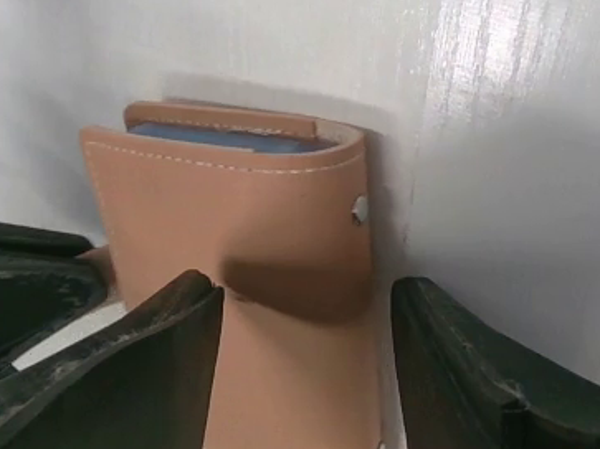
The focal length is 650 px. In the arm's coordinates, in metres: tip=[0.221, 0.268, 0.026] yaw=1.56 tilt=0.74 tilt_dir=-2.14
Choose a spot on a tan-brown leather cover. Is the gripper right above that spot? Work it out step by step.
Tan-brown leather cover: pixel (266, 223)
Spot straight below the gripper: (305, 290)
Gap right in the image ≈ -0.007 m
Gap up in the image ≈ 0.018 m
Image right, in the arm's axes = (cos(yaw), sin(yaw)) = (cos(1.56), sin(1.56)) = (0.011, 1.000)
Image up, in the arm's axes = (-sin(yaw), cos(yaw)) = (-1.000, 0.011)
Move = gap right · image right + gap up · image up = -0.007 · (0.011, 1.000) + 0.018 · (-1.000, 0.011) = (-0.018, -0.007) m
Goal = tip + move = (0.221, 0.268) + (-0.018, -0.007) = (0.203, 0.261) m
Distance to move = √((-0.018)² + (-0.007)²) = 0.019 m
Lined up (within 0.02 m)? 0.019 < 0.02, so yes
